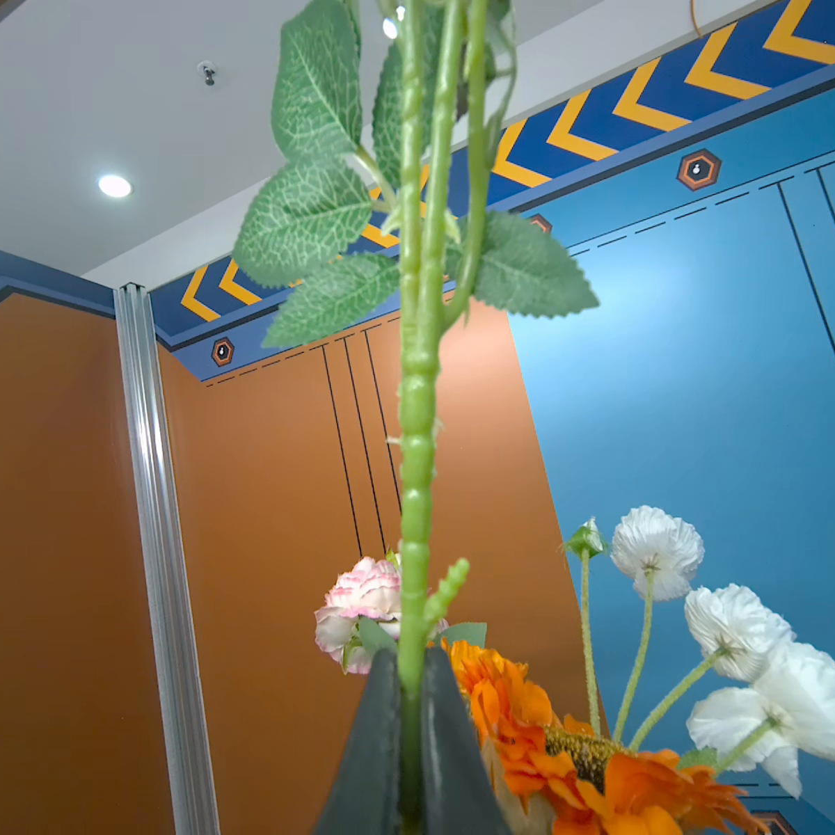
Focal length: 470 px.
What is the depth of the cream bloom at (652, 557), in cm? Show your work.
Actual span ≈ 5.9 cm
Opposite edges: (638, 592), (670, 516)
Span in the image = √((670 - 638)² + (592 - 516)²) = 82 px
Distance = focal length × actual span / span in the image = 470 × 5.9 / 82 = 33.8 cm
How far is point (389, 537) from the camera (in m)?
0.656
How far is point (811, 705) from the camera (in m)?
0.211
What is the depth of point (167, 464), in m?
0.792
